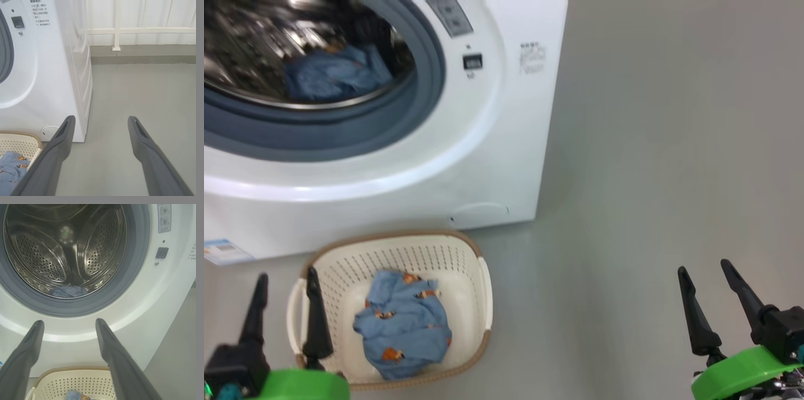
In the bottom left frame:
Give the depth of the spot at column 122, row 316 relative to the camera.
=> 35.8 centimeters, roughly.
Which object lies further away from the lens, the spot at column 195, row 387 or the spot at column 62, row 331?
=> It would be the spot at column 195, row 387.
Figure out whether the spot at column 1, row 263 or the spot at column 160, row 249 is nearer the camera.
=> The spot at column 1, row 263, it seems.
